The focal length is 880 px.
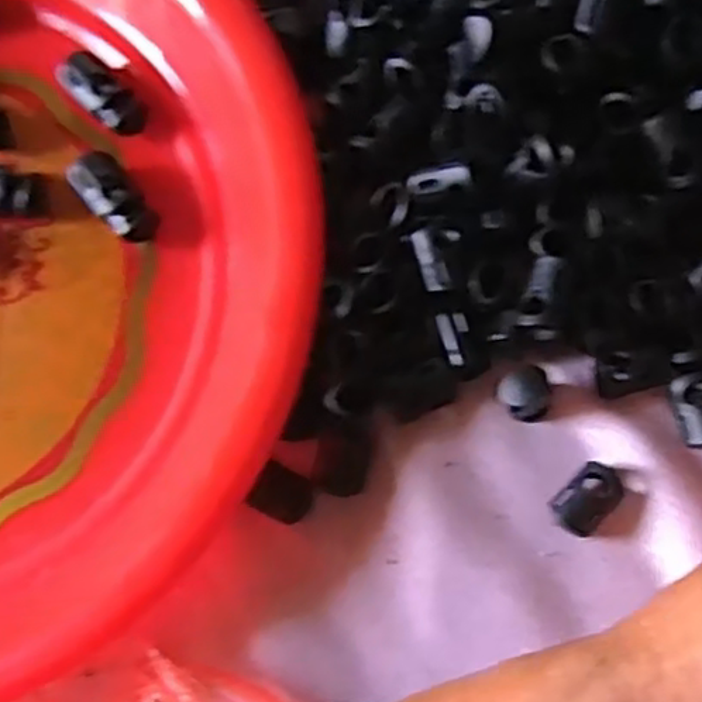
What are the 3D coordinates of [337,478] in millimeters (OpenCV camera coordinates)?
(-3, 37, 249)

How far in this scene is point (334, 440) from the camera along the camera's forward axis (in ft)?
0.82

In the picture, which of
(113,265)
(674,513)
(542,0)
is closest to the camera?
(674,513)

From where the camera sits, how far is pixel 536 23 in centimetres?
24.8

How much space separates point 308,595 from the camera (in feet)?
0.80

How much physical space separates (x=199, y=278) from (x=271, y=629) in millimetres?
107

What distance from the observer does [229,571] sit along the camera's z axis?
0.796ft

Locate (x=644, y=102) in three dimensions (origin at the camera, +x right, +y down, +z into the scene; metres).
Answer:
(0.080, -0.065, 0.242)

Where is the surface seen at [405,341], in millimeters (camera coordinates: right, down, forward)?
(16, -1, 249)

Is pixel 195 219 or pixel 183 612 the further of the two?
pixel 195 219

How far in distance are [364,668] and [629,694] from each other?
96mm

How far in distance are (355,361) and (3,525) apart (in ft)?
0.37

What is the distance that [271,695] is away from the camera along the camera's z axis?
0.743ft

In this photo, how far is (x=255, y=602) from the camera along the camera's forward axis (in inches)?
9.49

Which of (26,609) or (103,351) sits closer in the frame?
(26,609)

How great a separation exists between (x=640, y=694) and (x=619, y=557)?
0.259 feet

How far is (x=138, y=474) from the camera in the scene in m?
0.26

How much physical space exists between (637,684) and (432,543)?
90 millimetres

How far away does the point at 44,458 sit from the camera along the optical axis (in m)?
0.27

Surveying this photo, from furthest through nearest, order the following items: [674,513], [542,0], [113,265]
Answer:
[113,265] > [542,0] > [674,513]

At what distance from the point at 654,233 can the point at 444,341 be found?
0.209 ft

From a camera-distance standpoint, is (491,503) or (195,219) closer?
(491,503)

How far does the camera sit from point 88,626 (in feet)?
0.74
